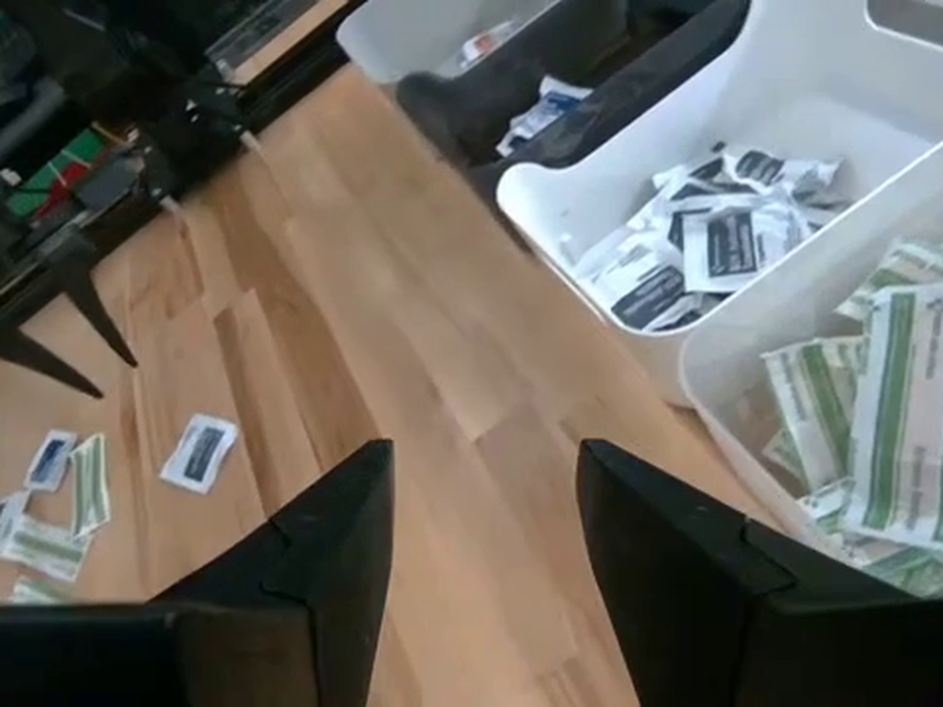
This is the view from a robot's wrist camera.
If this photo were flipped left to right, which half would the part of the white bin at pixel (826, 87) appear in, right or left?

Left

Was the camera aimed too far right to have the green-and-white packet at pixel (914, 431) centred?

No

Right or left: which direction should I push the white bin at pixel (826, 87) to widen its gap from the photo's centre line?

Right

